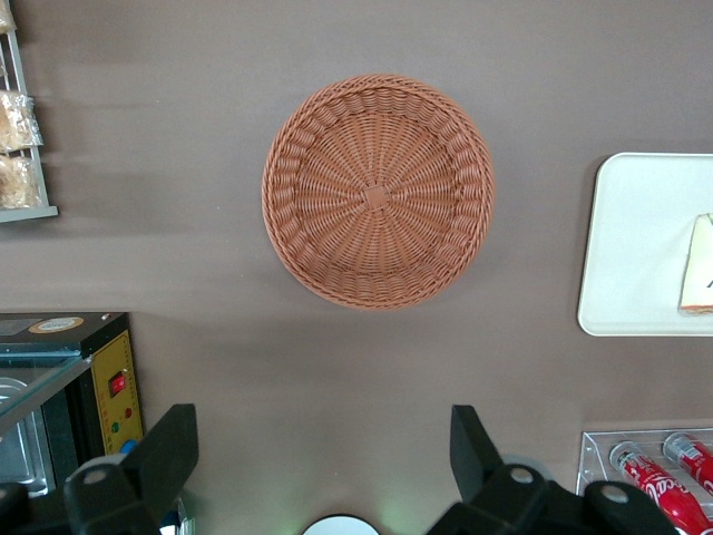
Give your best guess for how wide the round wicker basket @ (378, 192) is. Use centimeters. 29.0 cm
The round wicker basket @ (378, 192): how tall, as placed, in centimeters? 5.8 cm
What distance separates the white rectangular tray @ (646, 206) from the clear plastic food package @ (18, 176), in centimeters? 84.3 cm
